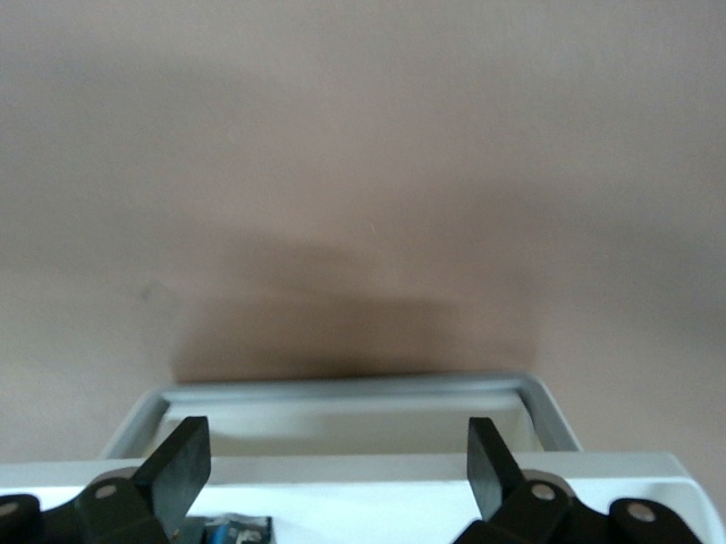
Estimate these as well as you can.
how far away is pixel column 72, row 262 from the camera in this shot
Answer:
~0.287m.
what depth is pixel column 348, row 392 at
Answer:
~0.309m.
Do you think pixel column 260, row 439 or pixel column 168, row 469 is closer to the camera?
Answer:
Pixel column 168, row 469.
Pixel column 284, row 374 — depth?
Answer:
~0.322m.
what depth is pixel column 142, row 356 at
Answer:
~0.319m.
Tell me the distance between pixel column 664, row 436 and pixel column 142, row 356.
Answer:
~0.400m.
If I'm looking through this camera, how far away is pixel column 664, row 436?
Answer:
~0.338m.
